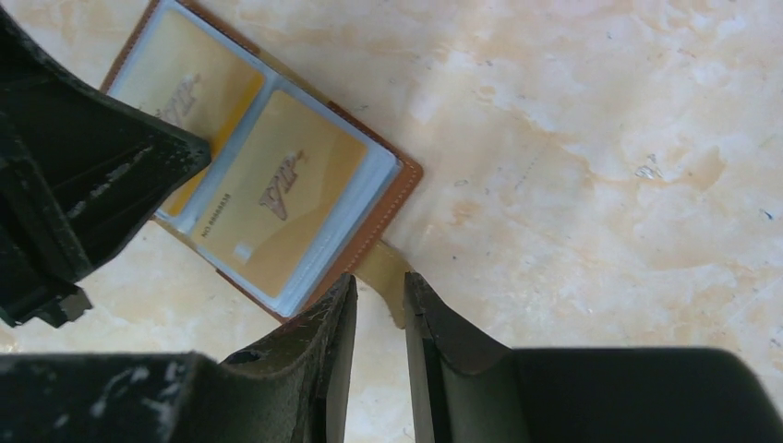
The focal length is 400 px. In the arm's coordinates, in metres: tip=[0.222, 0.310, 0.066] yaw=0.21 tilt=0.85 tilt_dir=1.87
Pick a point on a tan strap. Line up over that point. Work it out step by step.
Tan strap: at (381, 269)
Where the gripper would land: (393, 262)
Gap right in the image ≈ -0.006 m
Gap up in the image ≈ -0.003 m
Image right, in the arm's axes = (cos(yaw), sin(yaw)) = (cos(0.21), sin(0.21)) = (0.978, 0.208)
Image up, in the arm's axes = (-sin(yaw), cos(yaw)) = (-0.208, 0.978)
Move = gap right · image right + gap up · image up = -0.006 · (0.978, 0.208) + (-0.003) · (-0.208, 0.978) = (-0.005, -0.004) m
Goal = tip + move = (0.222, 0.310) + (-0.005, -0.004) = (0.217, 0.306) m
Distance to move = √((-0.005)² + (-0.004)²) = 0.006 m
Lined up already (within 0.02 m)? 0.006 < 0.02, so yes
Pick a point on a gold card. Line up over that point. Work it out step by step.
Gold card: at (292, 170)
Where the gripper would land: (393, 262)
Gap right in the image ≈ -0.047 m
Gap up in the image ≈ 0.045 m
Image right, in the arm's axes = (cos(yaw), sin(yaw)) = (cos(0.21), sin(0.21)) = (0.978, 0.208)
Image up, in the arm's axes = (-sin(yaw), cos(yaw)) = (-0.208, 0.978)
Move = gap right · image right + gap up · image up = -0.047 · (0.978, 0.208) + 0.045 · (-0.208, 0.978) = (-0.055, 0.034) m
Goal = tip + move = (0.222, 0.310) + (-0.055, 0.034) = (0.167, 0.344) m
Distance to move = √((-0.055)² + 0.034²) = 0.065 m
Lined up already (within 0.02 m)? 0.065 ≥ 0.02, so no
